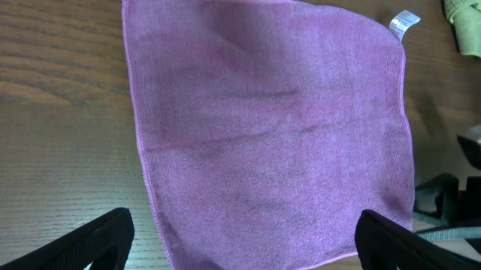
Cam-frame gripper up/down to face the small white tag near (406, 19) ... up
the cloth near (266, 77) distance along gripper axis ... 7.4 inches
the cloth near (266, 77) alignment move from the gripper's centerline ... right by 1.0 inches, then up by 0.5 inches
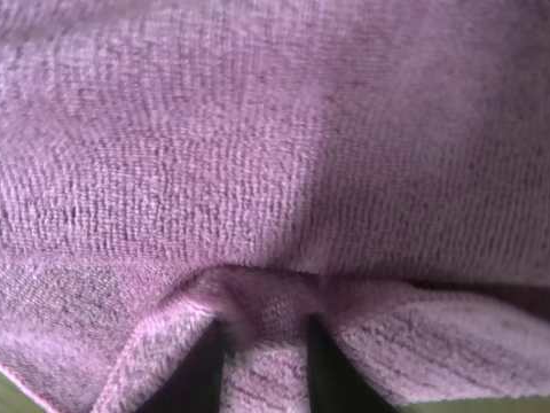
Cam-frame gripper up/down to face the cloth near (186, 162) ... up
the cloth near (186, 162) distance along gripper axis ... 0.8 inches
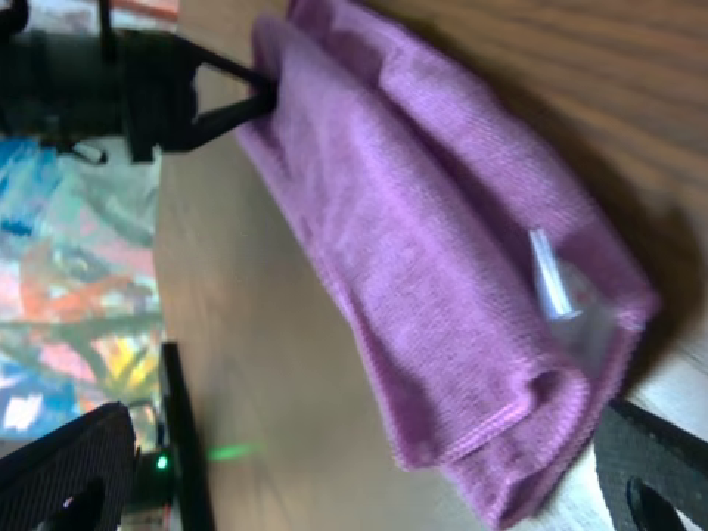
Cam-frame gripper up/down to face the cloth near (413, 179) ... up
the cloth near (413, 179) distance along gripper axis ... 4.0 inches
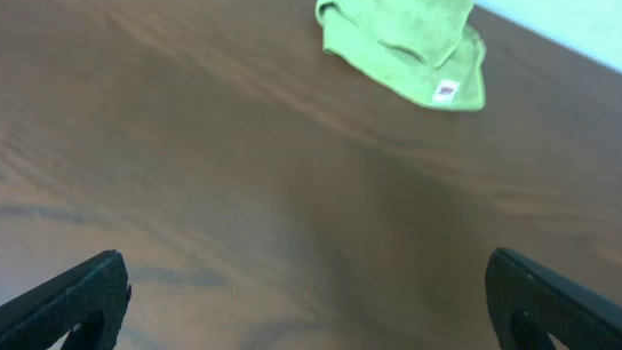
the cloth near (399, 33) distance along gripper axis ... 16.2 inches
